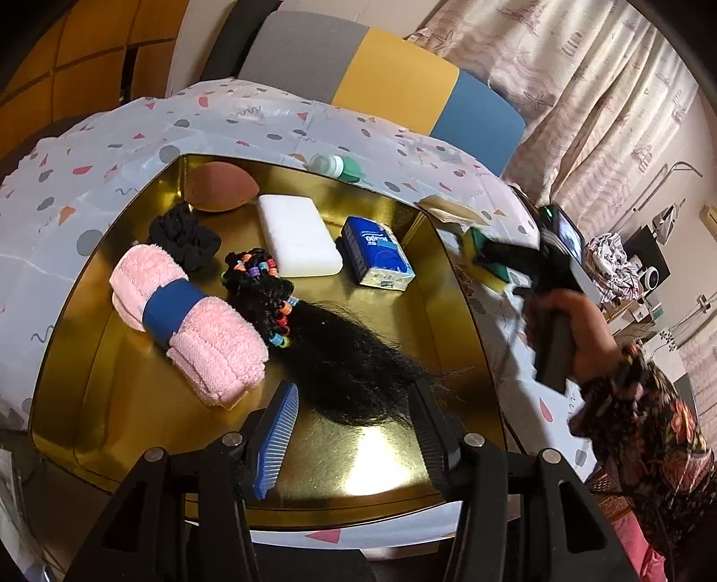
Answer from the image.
Prompt: Distance of the spot at pixel x=267, y=284 relative to the spot at pixel x=483, y=171 (m)?
Response: 0.804 m.

Prompt: What's the distance from my viewpoint to the spot at pixel x=337, y=498 (m)?
Response: 0.141 m.

Prompt: Please report how much more distance separates the camera from the spot at pixel x=407, y=211 than from the spot at pixel x=461, y=345. Report lengths in m.
Response: 0.075 m.

